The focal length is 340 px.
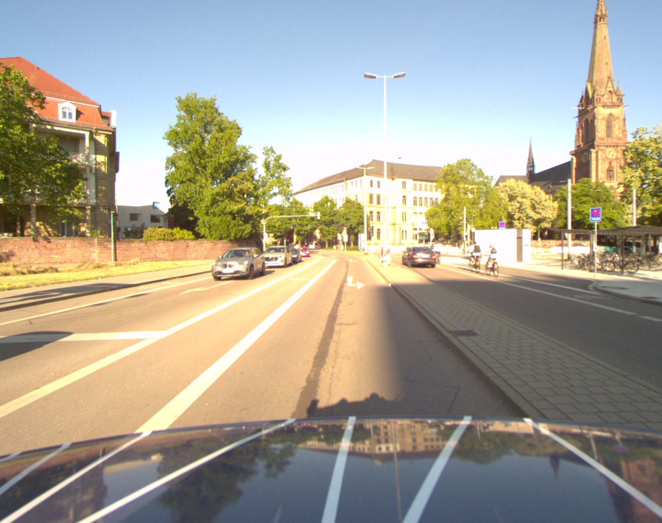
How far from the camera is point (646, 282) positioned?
46.2 feet

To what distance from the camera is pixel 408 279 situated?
13.9 m

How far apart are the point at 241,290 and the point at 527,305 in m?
10.0

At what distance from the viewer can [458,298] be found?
8.95 metres

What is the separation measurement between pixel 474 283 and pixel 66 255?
3269cm

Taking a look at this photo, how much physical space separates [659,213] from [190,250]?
66423 mm

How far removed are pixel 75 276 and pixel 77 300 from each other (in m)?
7.11

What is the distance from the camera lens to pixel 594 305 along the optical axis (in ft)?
28.6

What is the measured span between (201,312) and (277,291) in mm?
3842

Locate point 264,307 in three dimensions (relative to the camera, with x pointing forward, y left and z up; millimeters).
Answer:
(9872, 1842, -1279)

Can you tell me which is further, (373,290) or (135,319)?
(373,290)

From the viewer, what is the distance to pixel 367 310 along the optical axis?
27.8 feet

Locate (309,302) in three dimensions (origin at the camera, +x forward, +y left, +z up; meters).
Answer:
(10.21, 0.61, -1.21)

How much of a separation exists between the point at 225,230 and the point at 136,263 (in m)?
14.9

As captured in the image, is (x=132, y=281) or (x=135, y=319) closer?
(x=135, y=319)

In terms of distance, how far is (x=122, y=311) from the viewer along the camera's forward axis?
10.1m

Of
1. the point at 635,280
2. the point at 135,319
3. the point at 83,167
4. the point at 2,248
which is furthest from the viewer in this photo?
the point at 83,167

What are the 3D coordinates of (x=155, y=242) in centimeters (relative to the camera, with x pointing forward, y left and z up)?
(3483, 1720, 199)

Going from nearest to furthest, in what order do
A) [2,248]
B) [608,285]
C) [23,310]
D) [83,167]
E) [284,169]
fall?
[23,310] < [608,285] < [2,248] < [83,167] < [284,169]

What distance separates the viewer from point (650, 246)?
3426 centimetres

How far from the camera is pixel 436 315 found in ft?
23.4

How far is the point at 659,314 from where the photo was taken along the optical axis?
7543 millimetres

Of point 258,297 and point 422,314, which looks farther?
point 258,297
